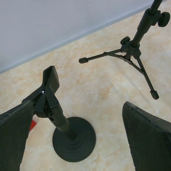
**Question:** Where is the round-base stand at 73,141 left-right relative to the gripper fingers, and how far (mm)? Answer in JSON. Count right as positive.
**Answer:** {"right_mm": -6}

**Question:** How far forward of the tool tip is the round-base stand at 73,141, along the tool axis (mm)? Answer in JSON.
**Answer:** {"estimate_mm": 54}

